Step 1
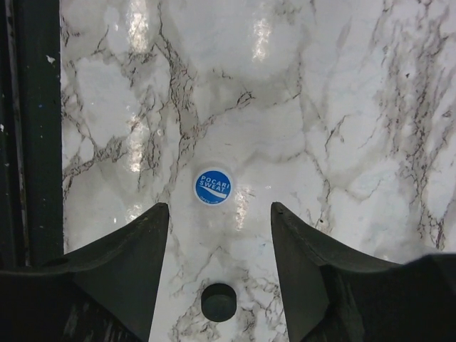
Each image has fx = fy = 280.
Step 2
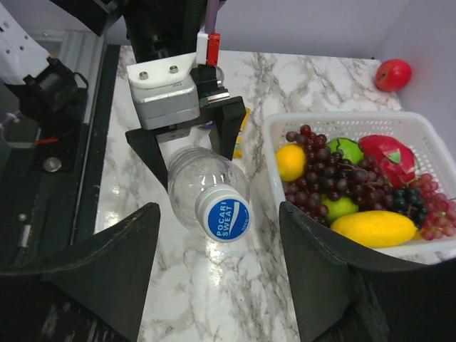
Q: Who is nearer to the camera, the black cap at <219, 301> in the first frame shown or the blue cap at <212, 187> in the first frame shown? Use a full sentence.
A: Between the black cap at <219, 301> in the first frame shown and the blue cap at <212, 187> in the first frame shown, the one more in the foreground is the blue cap.
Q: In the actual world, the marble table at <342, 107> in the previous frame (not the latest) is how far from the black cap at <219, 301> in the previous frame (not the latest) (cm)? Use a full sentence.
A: Measured point to point, the marble table at <342, 107> in the previous frame (not the latest) and the black cap at <219, 301> in the previous frame (not the latest) are 17.8 centimetres apart.
